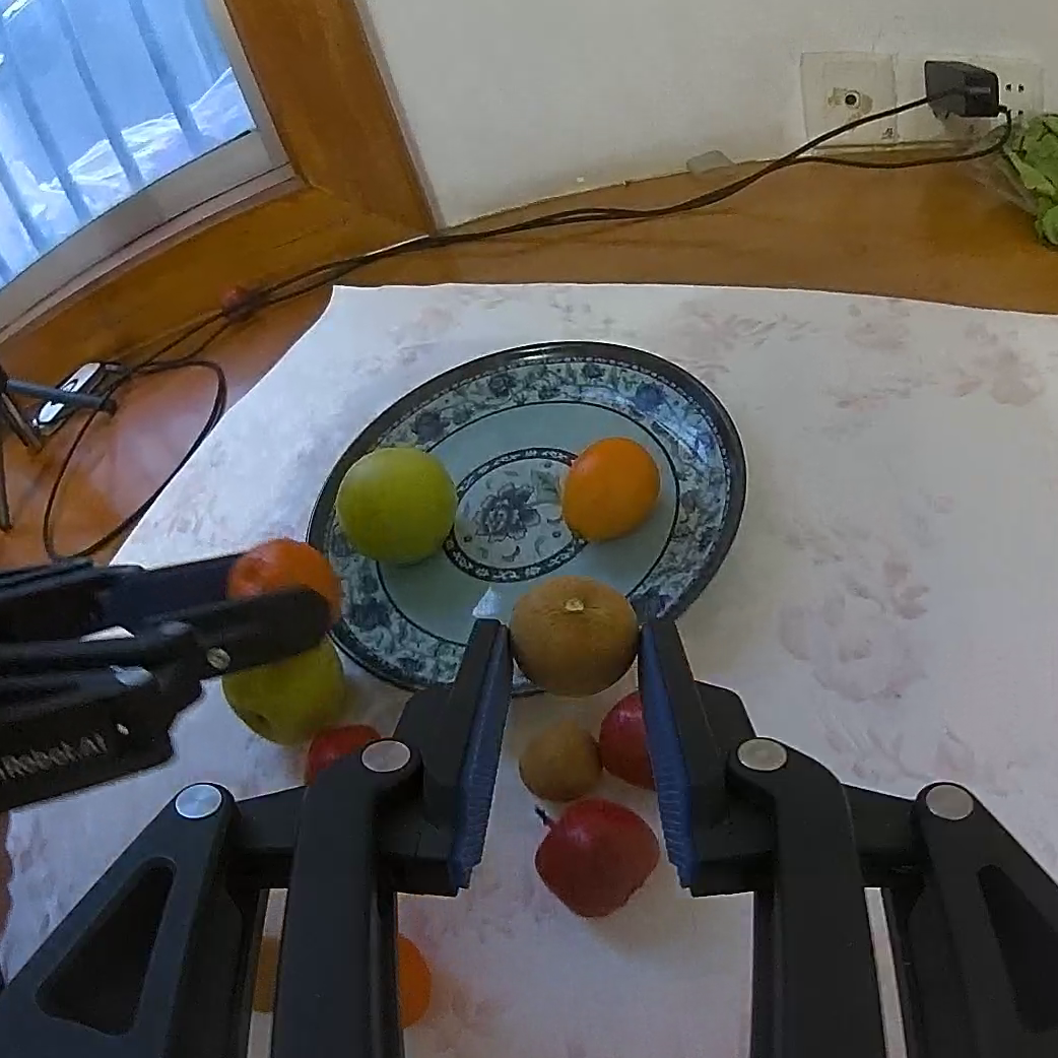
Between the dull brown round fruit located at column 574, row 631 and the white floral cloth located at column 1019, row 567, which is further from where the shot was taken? the white floral cloth
